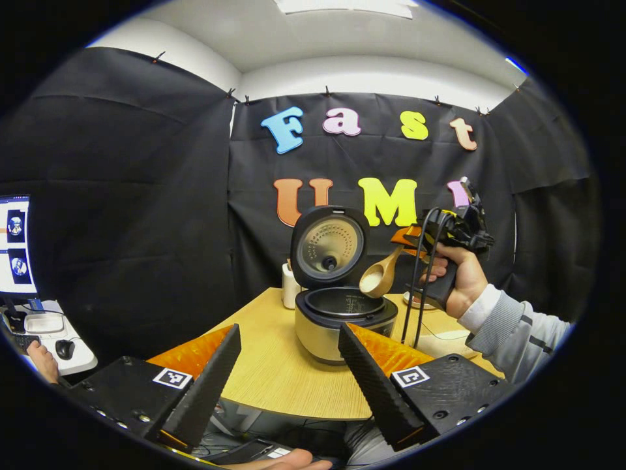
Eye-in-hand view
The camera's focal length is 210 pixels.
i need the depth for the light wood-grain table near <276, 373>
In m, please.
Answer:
~0.336 meters
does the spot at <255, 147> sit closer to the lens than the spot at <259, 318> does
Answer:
No
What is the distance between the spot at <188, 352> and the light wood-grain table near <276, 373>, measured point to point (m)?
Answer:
~0.349 meters
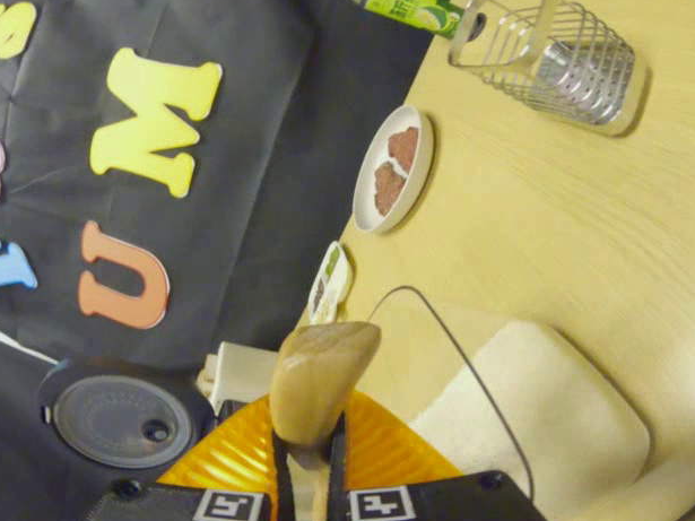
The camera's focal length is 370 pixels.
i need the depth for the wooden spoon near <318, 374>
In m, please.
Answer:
~0.096 meters
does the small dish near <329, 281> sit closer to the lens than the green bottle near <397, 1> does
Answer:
No
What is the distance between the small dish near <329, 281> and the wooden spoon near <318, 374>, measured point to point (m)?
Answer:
~0.575 meters
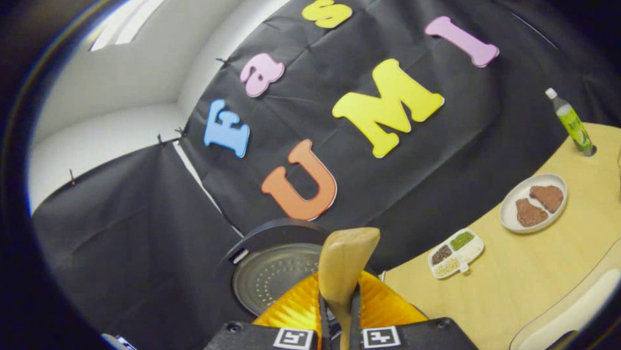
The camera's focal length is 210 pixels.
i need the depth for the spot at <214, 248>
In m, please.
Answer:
~0.889 meters
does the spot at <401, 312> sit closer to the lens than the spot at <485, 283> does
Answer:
Yes
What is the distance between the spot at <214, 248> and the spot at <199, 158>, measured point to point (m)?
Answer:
~0.507 meters
